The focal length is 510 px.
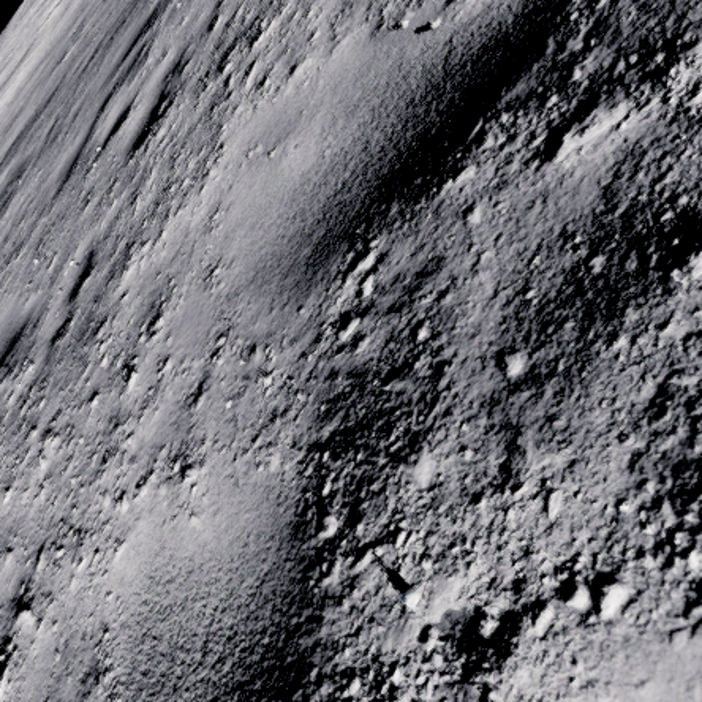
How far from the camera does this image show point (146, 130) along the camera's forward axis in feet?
12.3

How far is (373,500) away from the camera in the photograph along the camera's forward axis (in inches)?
45.8

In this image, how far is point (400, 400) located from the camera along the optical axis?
1.22 metres

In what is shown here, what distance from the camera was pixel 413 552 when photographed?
1.06 metres

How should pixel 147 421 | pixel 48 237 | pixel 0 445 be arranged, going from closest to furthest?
pixel 147 421 → pixel 0 445 → pixel 48 237

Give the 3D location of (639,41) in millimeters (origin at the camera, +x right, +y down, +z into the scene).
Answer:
(636, -692, 1206)

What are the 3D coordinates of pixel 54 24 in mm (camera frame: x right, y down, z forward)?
(-11945, -13143, 18948)

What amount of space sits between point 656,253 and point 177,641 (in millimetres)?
1486

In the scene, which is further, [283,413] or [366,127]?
[366,127]

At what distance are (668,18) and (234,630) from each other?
1.74m

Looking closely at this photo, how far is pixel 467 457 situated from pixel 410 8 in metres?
1.71

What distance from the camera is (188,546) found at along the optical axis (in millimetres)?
1502

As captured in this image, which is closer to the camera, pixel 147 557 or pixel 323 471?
pixel 323 471

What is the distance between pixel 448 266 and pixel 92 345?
2.20 meters

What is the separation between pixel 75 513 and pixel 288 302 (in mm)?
1354

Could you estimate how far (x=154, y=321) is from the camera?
90.1 inches

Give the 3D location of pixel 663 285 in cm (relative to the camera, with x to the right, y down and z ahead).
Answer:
(55, -12, 97)

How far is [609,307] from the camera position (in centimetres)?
101

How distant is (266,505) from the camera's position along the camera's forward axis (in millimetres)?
1366

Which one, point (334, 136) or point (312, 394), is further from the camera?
point (334, 136)

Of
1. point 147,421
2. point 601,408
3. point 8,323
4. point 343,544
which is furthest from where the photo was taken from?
point 8,323

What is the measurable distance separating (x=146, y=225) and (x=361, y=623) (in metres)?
2.57

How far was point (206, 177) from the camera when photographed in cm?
256
